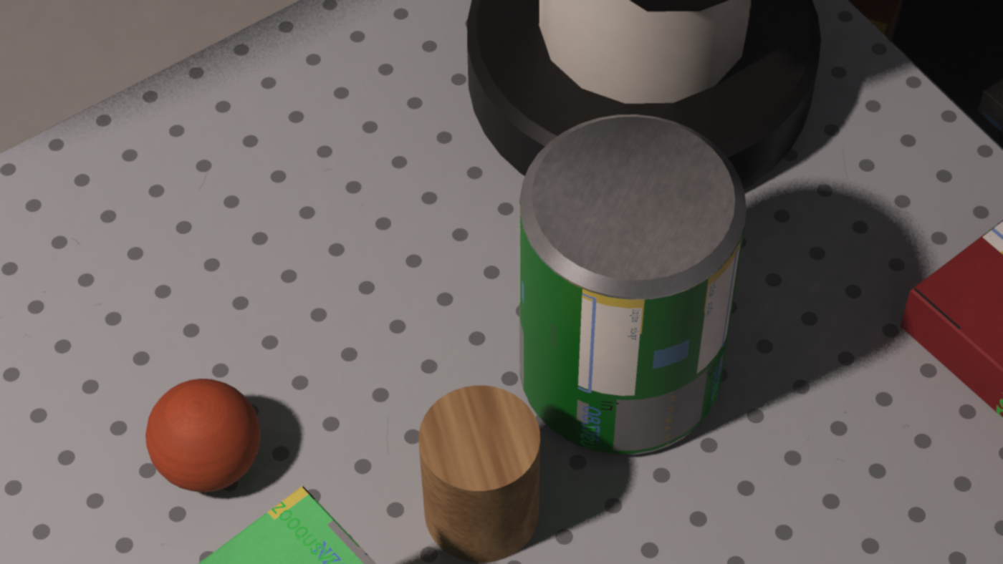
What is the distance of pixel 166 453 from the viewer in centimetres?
72.4

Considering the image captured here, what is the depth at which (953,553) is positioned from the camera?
735 millimetres

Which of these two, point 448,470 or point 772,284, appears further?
point 772,284

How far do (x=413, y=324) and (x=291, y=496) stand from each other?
0.15 m

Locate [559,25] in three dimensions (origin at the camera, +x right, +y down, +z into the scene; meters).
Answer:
(0.022, -0.097, 0.793)

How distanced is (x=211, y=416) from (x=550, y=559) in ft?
0.42

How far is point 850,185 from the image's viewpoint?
2.703 ft

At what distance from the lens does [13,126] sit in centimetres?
187.7

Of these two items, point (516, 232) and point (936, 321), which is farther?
point (516, 232)

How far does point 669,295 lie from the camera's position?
67.0cm

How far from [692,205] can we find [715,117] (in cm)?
12.3

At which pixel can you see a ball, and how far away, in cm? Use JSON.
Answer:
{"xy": [203, 435], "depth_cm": 72.1}

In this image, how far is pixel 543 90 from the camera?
807 mm

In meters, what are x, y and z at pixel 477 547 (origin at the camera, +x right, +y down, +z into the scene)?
(-0.008, 0.091, 0.725)

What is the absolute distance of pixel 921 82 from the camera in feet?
2.80

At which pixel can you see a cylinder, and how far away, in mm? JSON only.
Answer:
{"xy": [480, 473], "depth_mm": 694}

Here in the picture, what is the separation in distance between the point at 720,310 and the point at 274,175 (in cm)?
21.2

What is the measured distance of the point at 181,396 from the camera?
72.8cm

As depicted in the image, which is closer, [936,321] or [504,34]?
[936,321]
